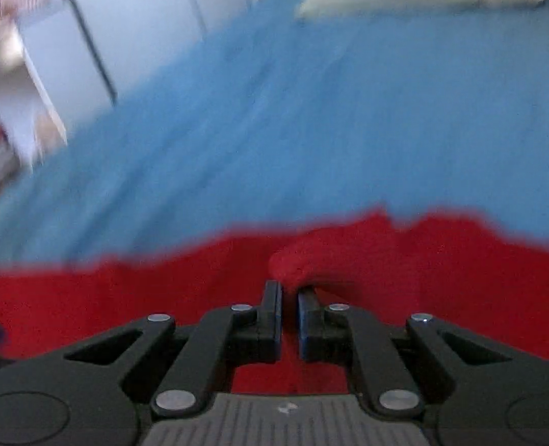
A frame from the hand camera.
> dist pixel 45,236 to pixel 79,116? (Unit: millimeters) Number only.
582
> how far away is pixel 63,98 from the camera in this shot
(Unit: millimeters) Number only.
838
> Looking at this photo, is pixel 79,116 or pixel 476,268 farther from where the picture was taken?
pixel 79,116
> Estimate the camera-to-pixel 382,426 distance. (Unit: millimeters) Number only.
53
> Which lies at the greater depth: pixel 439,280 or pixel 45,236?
pixel 45,236
